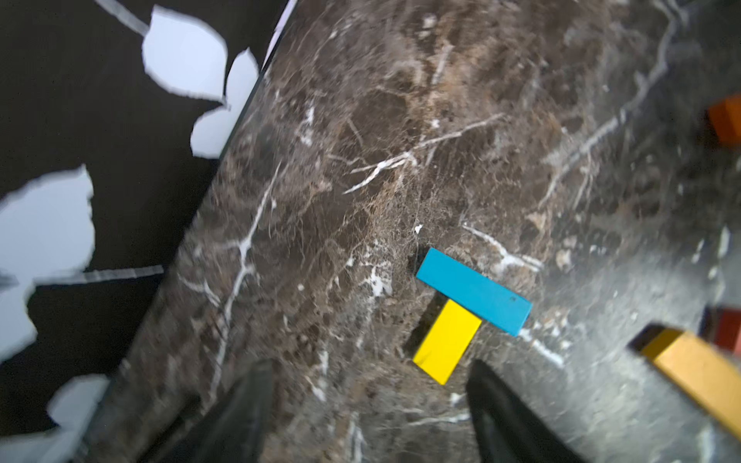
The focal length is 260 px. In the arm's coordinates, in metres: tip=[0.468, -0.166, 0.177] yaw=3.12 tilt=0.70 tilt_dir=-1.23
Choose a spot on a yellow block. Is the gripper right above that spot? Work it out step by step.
Yellow block: pixel (446, 341)
Spot straight below the gripper: (412, 312)
Offset right in the image ~ 0.029 m
Offset up in the image ~ -0.019 m
Image right, in the arm's axes = (cos(yaw), sin(yaw)) = (cos(3.12), sin(3.12)) = (-1.000, 0.022)
Image up, in the arm's axes = (-sin(yaw), cos(yaw)) = (-0.022, -1.000)
Move = offset right * image right + offset up * image up = 0.029 * (-1.000, 0.022) + (-0.019) * (-0.022, -1.000) = (-0.029, 0.020) m
Target = tip + move = (0.468, -0.166) + (-0.029, 0.020) = (0.439, -0.146) m
Length of the move = sqrt((-0.029)**2 + 0.020**2) = 0.035 m
Lined up (within 0.02 m)? 0.035 >= 0.02, so no
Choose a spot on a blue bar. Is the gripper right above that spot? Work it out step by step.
Blue bar: pixel (474, 290)
Spot straight below the gripper: (412, 312)
Offset right in the image ~ 0.054 m
Offset up in the image ~ 0.020 m
Image right, in the arm's axes = (cos(yaw), sin(yaw)) = (cos(3.12), sin(3.12)) = (-1.000, 0.022)
Image up, in the arm's axes = (-sin(yaw), cos(yaw)) = (-0.022, -1.000)
Move = offset right * image right + offset up * image up = 0.054 * (-1.000, 0.022) + 0.020 * (-0.022, -1.000) = (-0.054, -0.019) m
Target = tip + move = (0.468, -0.166) + (-0.054, -0.019) = (0.414, -0.185) m
Length of the move = sqrt((-0.054)**2 + (-0.019)**2) = 0.057 m
Lined up (within 0.02 m)? 0.057 >= 0.02, so no
